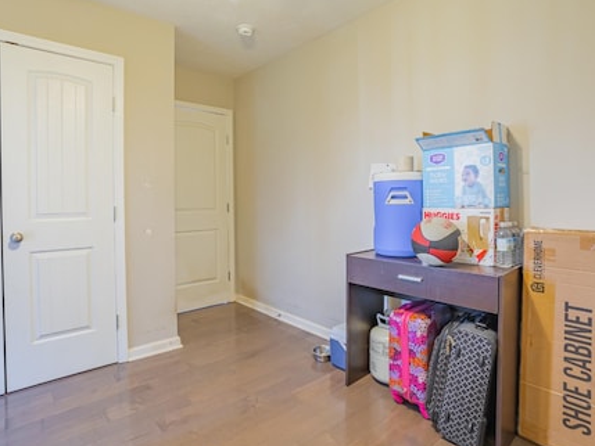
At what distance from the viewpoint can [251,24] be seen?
8.38 ft

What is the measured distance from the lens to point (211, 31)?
2.65m

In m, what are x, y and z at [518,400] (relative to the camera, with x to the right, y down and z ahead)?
(1.03, 0.82, 1.71)

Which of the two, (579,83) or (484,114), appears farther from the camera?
(484,114)

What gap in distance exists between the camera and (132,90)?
7.95 feet

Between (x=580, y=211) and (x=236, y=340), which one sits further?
(x=236, y=340)

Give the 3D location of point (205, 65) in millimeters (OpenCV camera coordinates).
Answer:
(-900, -1554, 3363)

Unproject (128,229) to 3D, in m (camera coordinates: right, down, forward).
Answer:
(-1.20, 0.04, 2.48)

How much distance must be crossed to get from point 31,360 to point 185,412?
1.07m

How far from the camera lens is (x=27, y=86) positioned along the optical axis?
2.04m

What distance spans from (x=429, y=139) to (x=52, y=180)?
2276 millimetres

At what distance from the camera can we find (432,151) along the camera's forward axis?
1.94 meters

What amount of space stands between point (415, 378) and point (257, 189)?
2.28m

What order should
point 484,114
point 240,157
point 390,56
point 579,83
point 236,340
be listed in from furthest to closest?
point 240,157, point 236,340, point 390,56, point 484,114, point 579,83

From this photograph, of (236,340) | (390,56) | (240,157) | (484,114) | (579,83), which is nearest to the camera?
(579,83)

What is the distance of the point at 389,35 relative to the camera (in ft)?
7.68

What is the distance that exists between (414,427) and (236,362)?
1213mm

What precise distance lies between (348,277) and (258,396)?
860mm

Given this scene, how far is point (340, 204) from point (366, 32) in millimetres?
1265

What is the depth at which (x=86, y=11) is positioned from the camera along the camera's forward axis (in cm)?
223

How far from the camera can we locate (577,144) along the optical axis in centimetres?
166

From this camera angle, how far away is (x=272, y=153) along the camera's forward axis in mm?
3346

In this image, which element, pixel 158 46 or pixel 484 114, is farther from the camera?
pixel 158 46
